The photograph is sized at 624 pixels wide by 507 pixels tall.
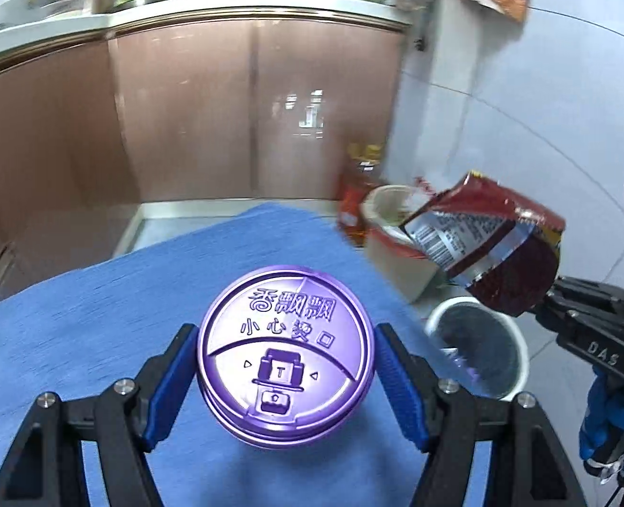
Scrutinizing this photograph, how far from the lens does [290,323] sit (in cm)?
11.3

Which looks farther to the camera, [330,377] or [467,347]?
[467,347]

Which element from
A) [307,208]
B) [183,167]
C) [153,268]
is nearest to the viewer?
[153,268]

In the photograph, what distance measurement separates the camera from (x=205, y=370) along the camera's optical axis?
0.100 metres

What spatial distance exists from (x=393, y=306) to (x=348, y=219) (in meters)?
0.728

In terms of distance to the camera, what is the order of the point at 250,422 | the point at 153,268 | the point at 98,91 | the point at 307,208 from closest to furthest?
the point at 250,422, the point at 153,268, the point at 98,91, the point at 307,208

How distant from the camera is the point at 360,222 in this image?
3.110ft

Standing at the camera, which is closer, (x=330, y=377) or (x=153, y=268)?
(x=330, y=377)

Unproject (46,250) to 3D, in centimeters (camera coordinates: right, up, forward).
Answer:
(-57.3, 0.5, 44.1)

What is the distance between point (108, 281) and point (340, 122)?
827mm

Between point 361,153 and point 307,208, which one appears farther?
point 307,208

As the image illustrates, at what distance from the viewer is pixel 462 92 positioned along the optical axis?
25.59 inches

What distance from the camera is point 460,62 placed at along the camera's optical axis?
23.06 inches

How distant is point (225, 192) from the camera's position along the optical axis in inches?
39.33

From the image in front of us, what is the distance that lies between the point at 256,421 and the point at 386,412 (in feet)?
0.470

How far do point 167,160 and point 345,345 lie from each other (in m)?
0.974

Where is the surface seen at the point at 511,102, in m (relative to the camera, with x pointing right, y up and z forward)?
(0.487, 0.353, 0.509)

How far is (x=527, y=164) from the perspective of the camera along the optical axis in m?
0.503

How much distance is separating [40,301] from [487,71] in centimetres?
99.1

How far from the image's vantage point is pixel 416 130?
0.751 m

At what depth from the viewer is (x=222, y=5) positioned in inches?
21.96

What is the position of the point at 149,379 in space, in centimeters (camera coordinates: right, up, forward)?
(-4.9, -3.9, 7.4)

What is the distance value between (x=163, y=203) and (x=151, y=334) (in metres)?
0.912
